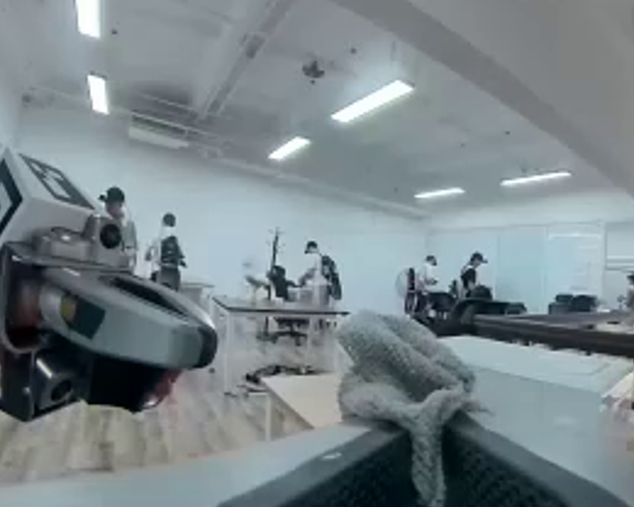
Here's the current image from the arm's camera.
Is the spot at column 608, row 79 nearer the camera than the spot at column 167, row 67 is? yes
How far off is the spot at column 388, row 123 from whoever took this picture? 18.0 feet
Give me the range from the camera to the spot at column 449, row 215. 19.8 feet
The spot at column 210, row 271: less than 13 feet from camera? no
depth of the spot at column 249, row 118 20.2 feet
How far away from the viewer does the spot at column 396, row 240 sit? 21.0 feet
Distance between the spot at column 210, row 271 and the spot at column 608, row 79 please 19.0 feet
